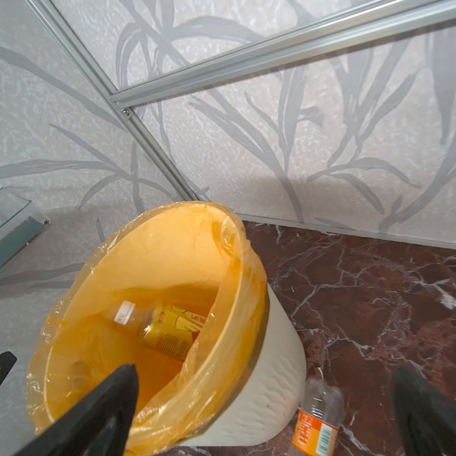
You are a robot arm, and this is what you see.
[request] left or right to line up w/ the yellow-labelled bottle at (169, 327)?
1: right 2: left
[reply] 2
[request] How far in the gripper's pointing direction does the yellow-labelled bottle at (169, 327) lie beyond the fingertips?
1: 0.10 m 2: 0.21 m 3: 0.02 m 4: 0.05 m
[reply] 2
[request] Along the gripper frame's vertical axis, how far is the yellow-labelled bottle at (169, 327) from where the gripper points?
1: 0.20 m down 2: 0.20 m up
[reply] 1
